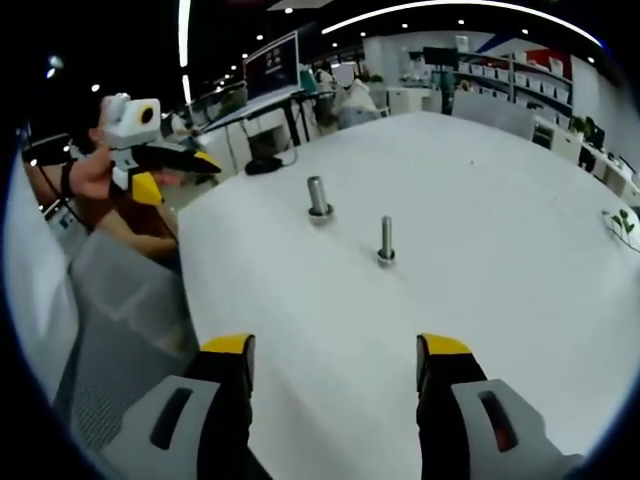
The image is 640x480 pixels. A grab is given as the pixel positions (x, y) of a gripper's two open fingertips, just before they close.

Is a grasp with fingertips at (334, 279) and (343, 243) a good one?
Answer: No

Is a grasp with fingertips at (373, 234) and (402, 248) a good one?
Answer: Yes

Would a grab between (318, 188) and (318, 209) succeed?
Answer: Yes

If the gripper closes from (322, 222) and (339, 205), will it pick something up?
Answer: No

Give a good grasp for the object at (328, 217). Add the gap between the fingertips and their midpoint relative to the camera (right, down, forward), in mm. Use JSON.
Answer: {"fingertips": [[301, 200], [335, 196]], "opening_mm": 47, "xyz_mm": [-13, -62, 286]}

